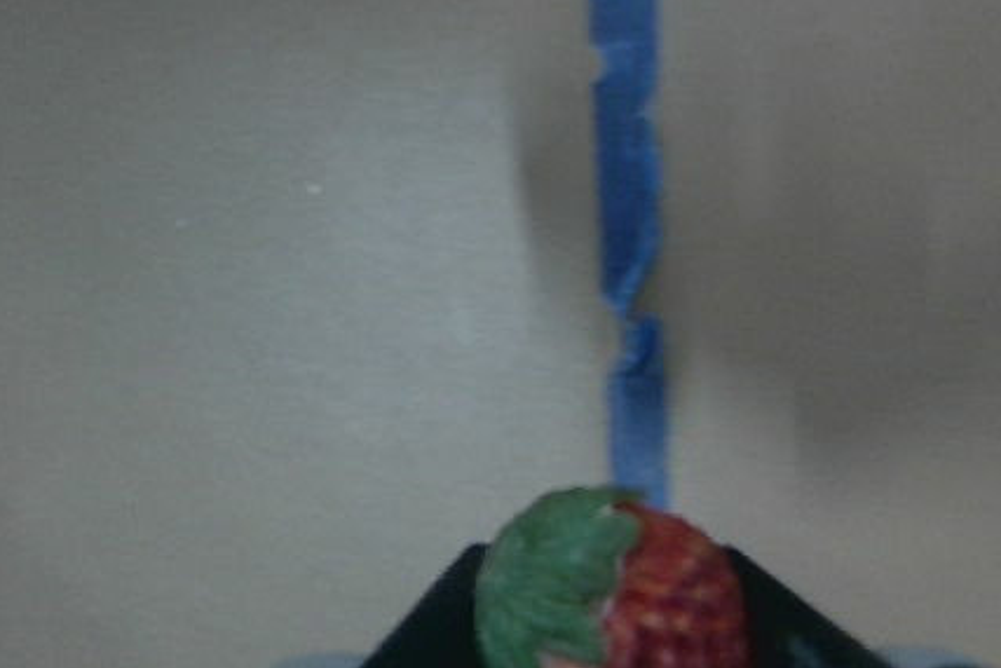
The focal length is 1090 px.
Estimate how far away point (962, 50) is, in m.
0.14
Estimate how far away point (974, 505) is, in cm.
16.4
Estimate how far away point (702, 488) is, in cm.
17.4
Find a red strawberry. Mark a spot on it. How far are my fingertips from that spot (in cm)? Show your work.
Where the fingertips would meet: at (599, 594), depth ≈ 16.0 cm
Red strawberry: at (610, 608), depth ≈ 11.9 cm
Ahead = object depth - fingertip depth = 11.9 - 16.0 = -4.1 cm
Right of the fingertips ≈ -0.2 cm
Down from the fingertips ≈ -1.4 cm
Straight-line distance = √(ahead² + right² + down²) = √((-4.1)² + (-0.2)² + (-1.4)²) = 4.3 cm
